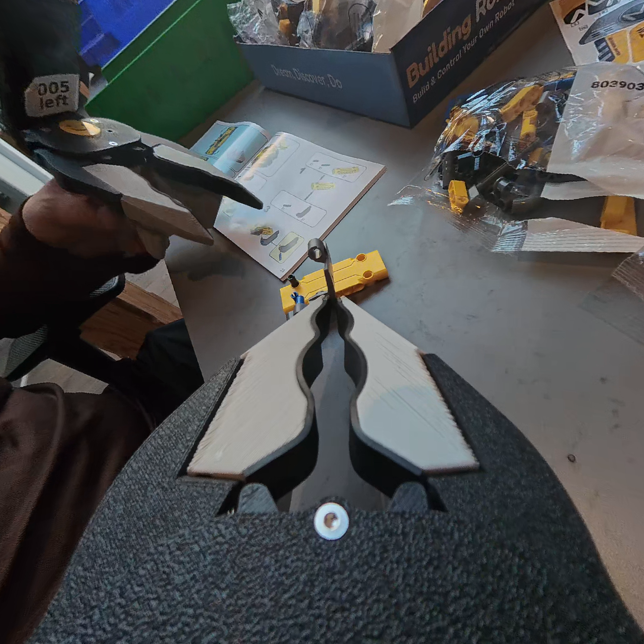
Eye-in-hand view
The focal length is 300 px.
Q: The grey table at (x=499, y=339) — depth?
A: 14.5 cm
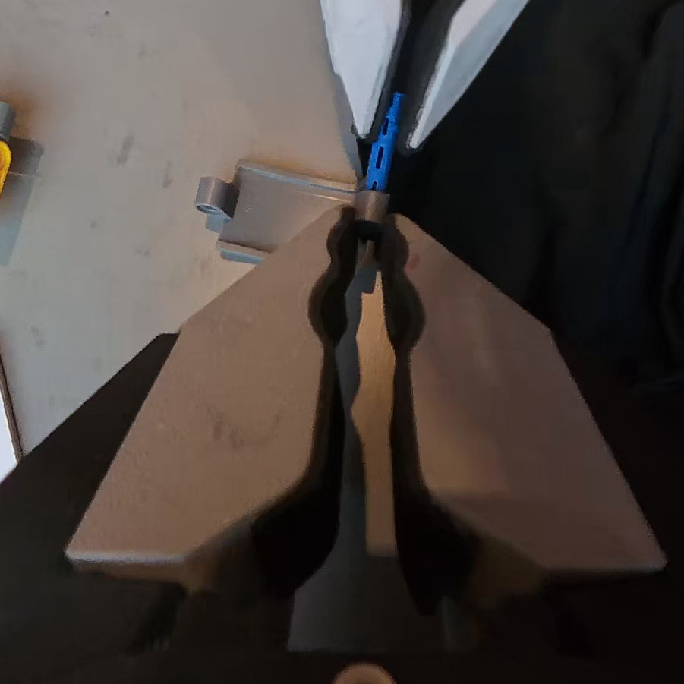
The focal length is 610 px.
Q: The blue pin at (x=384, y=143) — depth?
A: 13.1 cm
